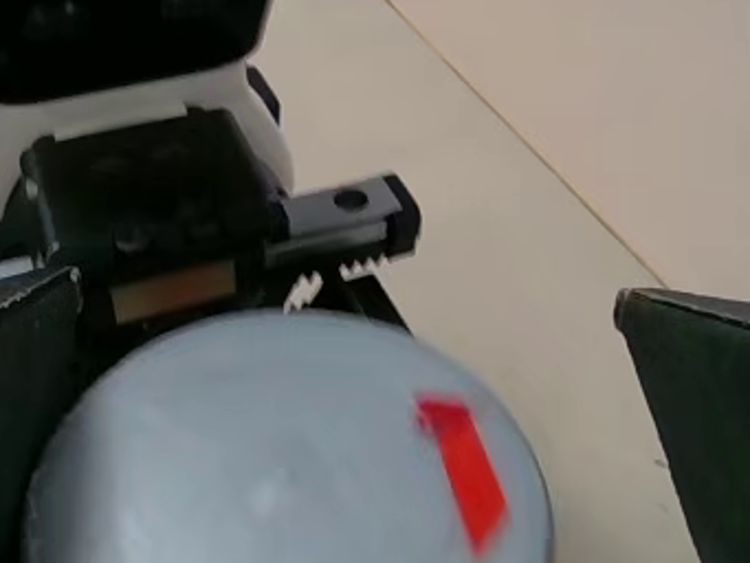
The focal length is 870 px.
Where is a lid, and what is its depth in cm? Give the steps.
Position in the image: (291, 520)
Edge pixels: (39, 473), (551, 558)
Size in the image = √((551 − 39)² + (558 − 473)²) = 519 px
Actual size ≈ 4.6 cm
Depth = focal length × actual size / size in the image = 870 × 4.6 / 519 = 7.7 cm
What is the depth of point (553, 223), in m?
0.422
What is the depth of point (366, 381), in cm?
8.7
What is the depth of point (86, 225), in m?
0.124
